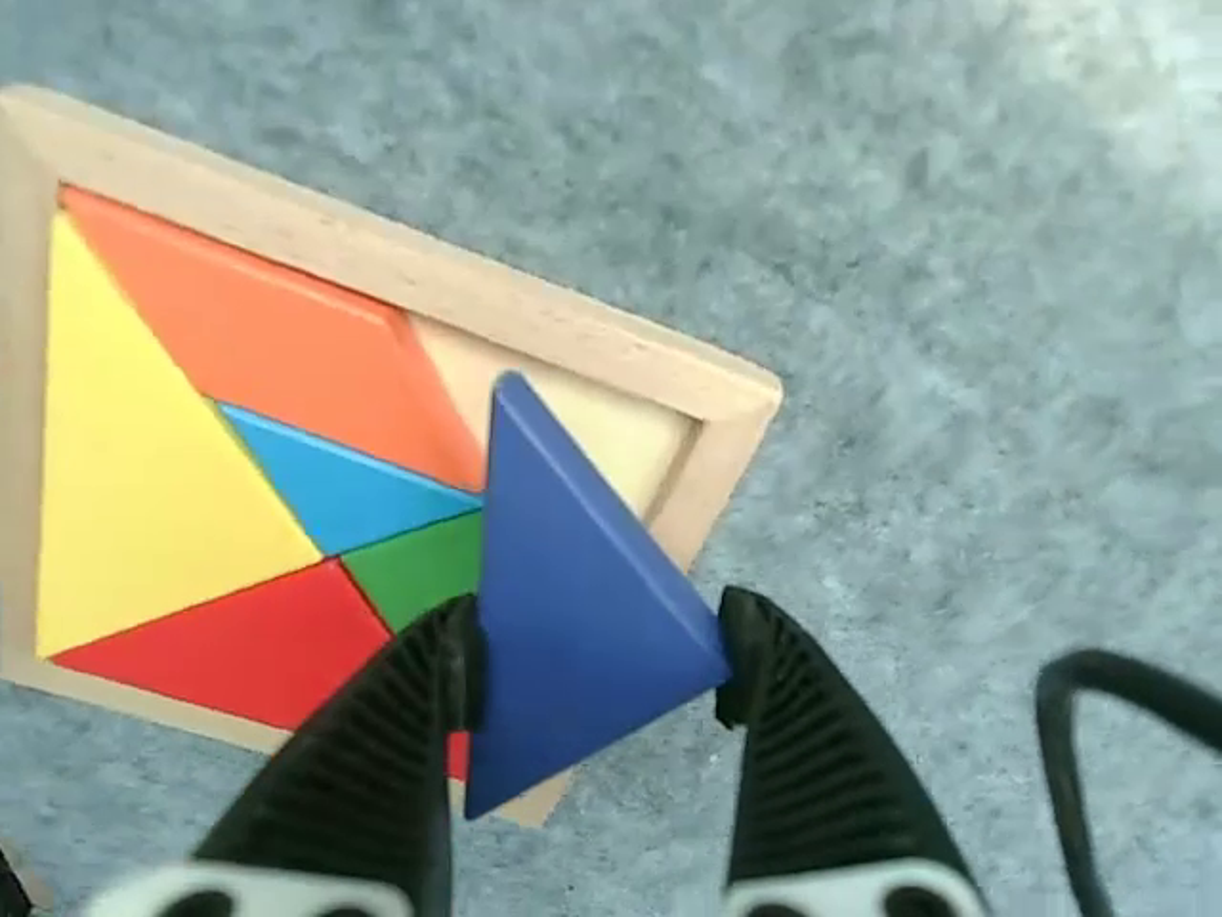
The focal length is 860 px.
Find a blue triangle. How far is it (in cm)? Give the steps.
Pixel: (604, 639)
Opposite edges: (480, 594), (709, 608)
Apparent span = √((709 − 480)² + (608 − 594)²) = 229 px
Real span ≈ 3.2 cm
Distance from the camera = focal length × real span ÷ apparent span = 860 × 3.2 ÷ 229 = 12.0 cm
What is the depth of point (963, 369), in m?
0.14
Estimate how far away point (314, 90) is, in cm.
12.5
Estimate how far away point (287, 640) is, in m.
0.17
